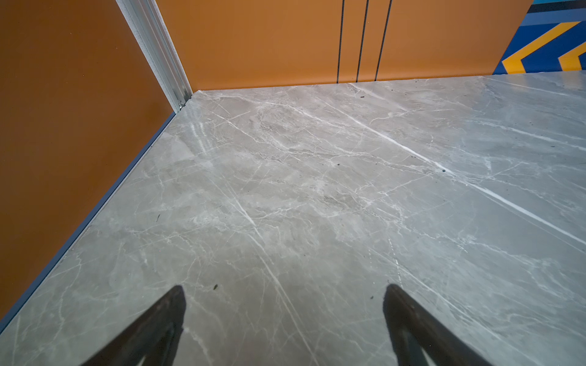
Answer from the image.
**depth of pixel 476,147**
24.0 centimetres.

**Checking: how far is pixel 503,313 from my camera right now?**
13.9 centimetres.

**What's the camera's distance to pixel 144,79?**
38.5 centimetres.

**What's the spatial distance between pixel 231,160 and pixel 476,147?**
29.9 centimetres.

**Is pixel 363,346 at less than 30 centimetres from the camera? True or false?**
True.

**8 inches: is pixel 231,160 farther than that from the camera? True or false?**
True.

